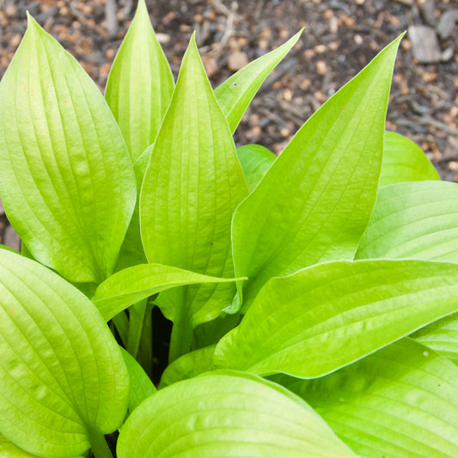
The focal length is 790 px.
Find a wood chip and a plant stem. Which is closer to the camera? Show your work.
Wood chip: pixel (424, 44), depth: about 82.3 cm
Plant stem: pixel (180, 339), depth: about 48.2 cm
Comparison: 48.2 < 82.3
Closer: plant stem
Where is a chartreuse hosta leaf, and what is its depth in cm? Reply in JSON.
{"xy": [192, 199], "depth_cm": 42.2}
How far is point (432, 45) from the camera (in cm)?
82.3
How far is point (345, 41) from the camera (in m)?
0.808
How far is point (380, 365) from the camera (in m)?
0.407
